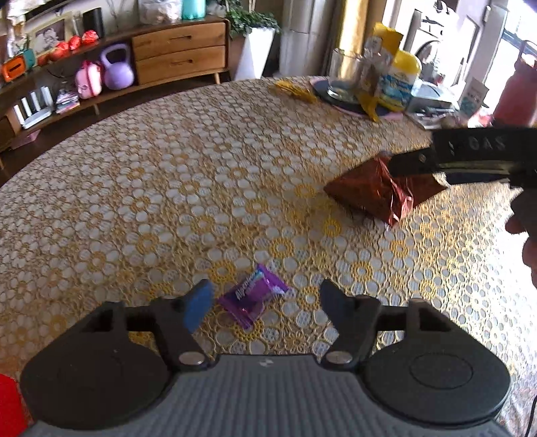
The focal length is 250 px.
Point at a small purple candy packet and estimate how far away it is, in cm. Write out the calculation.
Pixel: (253, 298)
Opposite edges: (232, 316), (274, 274)
Size in the image = sqrt((274 - 232)**2 + (316 - 274)**2) = 59 px
Physical size ~ 4.2 cm
Depth = focal length * physical size / size in the image = 250 * 4.2 / 59 = 17.8 cm
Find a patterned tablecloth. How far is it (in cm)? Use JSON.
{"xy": [174, 188], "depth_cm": 22.6}
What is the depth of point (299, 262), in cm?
19.1
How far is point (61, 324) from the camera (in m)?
0.137
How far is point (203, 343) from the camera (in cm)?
14.9
